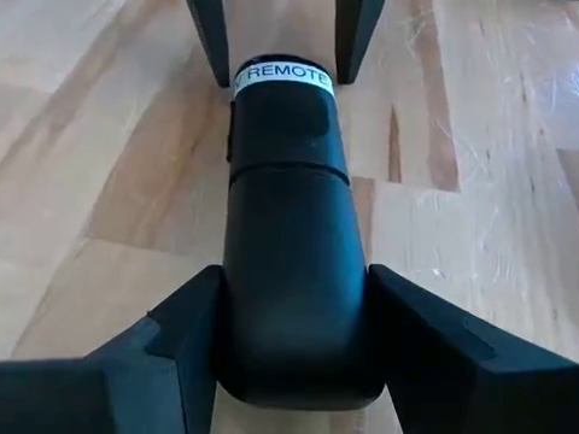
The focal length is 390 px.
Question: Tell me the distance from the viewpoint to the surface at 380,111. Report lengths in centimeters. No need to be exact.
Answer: 18 centimeters

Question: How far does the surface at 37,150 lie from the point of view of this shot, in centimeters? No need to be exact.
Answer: 15 centimeters

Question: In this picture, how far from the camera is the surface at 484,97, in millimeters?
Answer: 189 millimeters

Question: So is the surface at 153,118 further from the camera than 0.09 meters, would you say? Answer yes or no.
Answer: yes

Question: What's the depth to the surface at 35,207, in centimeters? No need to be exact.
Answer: 13 centimeters

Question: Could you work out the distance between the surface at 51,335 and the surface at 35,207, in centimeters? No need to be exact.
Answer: 5 centimeters

